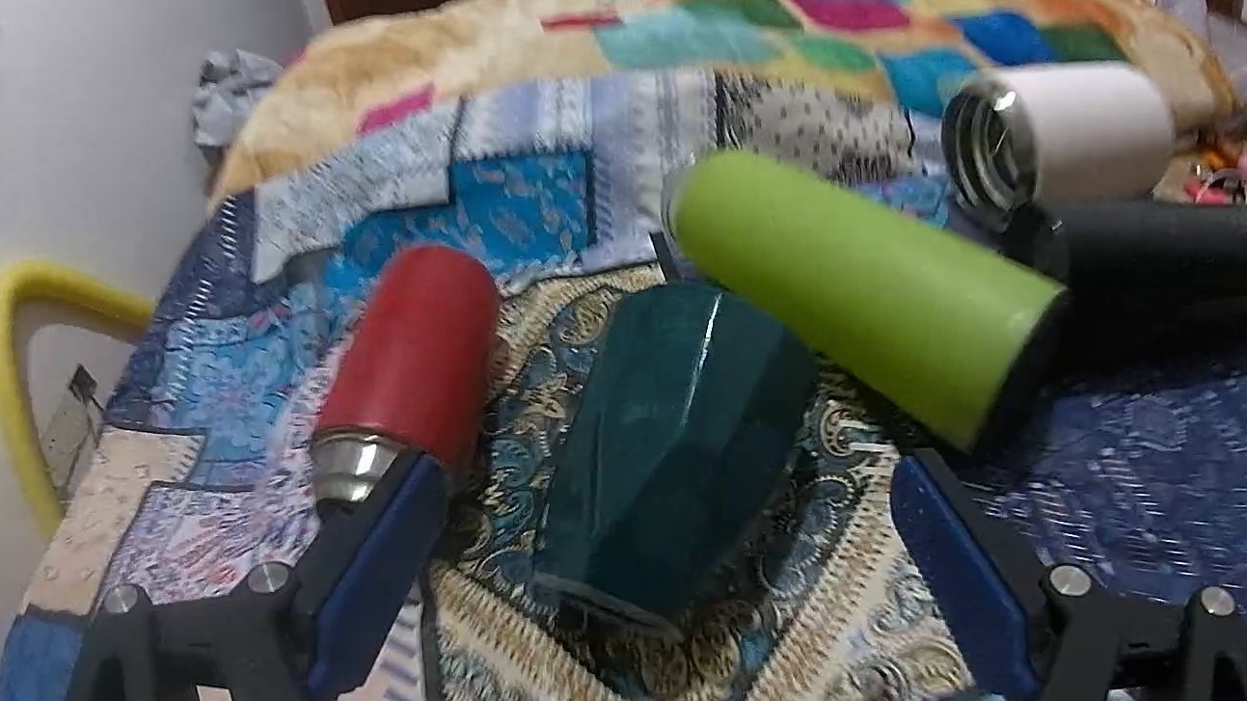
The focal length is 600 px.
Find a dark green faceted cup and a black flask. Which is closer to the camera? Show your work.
Dark green faceted cup: pixel (668, 444), depth ≈ 14.3 cm
Black flask: pixel (1179, 270), depth ≈ 17.0 cm
Depths: 14.3 < 17.0
Answer: dark green faceted cup
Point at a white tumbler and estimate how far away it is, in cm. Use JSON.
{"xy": [1073, 140], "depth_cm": 23.2}
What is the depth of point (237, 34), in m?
1.50
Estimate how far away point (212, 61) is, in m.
1.21
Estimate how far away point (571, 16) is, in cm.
63.1
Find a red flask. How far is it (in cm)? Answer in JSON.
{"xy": [418, 357], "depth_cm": 19.8}
